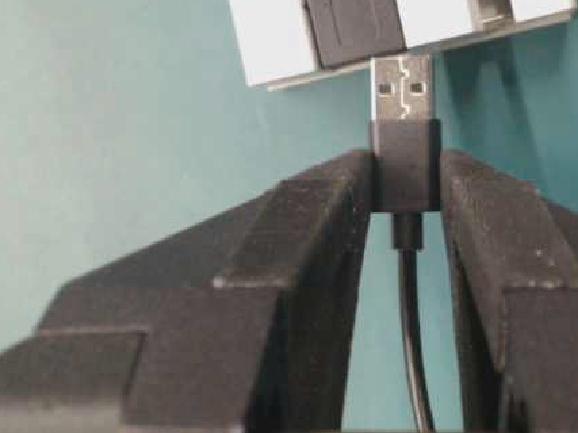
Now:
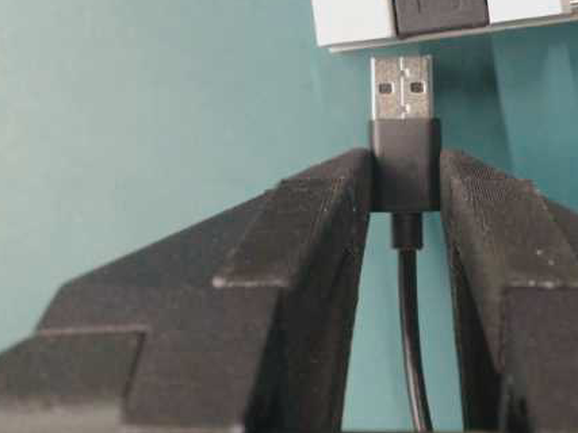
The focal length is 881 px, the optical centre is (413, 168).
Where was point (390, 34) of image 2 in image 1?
[315, 68]
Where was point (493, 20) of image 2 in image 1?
[410, 45]
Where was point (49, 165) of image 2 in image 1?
[25, 221]
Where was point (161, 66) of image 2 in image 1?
[119, 119]
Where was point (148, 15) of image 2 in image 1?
[102, 72]
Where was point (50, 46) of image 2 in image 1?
[16, 110]
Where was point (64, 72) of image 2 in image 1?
[30, 132]
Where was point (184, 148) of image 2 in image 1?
[147, 193]
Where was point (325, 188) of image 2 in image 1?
on the gripper
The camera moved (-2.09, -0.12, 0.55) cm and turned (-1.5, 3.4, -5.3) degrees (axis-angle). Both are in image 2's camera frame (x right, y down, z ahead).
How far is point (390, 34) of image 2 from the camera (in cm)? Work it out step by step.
Same point in image 1: (315, 68)
Lens distortion: small
Without the rotation = (315, 68) rotated by (1.5, -3.4, 5.3) degrees = (272, 33)
Shift in x = 272 − 390 = -118 px
Pixels from centre = 272 − 413 = -141 px
Depth = (focal length × move right − pixels from centre × move ahead) ÷ shift = (881 × (-2.09) − (-141) × 0.55) ÷ (-118) = (-1841.29 − (-77.55)) ÷ (-118) = -1763.74 ÷ (-118) = 14.9 cm
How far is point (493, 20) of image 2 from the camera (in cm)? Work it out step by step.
Same point in image 1: (410, 45)
Lens distortion: small
Without the rotation = (410, 45) rotated by (1.5, -3.4, 5.3) degrees = (370, 19)
Shift in x = 370 − 493 = -123 px
Pixels from centre = 370 − 413 = -43 px
Depth = (focal length × move right − pixels from centre × move ahead) ÷ shift = (881 × (-2.09) − (-43) × 0.55) ÷ (-123) = (-1841.29 − (-23.65)) ÷ (-123) = -1817.64 ÷ (-123) = 14.8 cm
